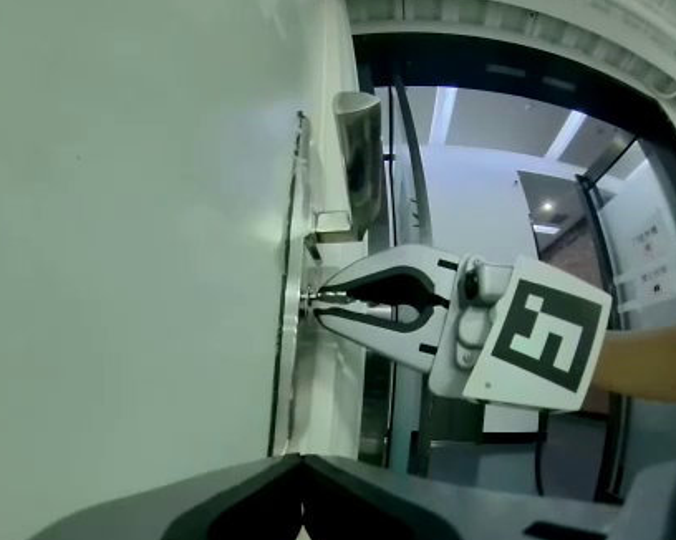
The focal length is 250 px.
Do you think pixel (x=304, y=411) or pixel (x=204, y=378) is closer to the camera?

Pixel (x=204, y=378) is closer.

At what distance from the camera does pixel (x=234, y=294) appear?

The depth is 119 mm.

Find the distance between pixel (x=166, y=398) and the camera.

Close to 65 mm.

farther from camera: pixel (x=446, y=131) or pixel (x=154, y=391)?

Pixel (x=446, y=131) is further.

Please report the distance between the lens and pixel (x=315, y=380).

Estimated at 231 mm.

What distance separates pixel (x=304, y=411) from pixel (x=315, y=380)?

About 37 mm.

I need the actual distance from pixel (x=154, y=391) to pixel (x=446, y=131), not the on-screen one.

The distance is about 4680 mm.

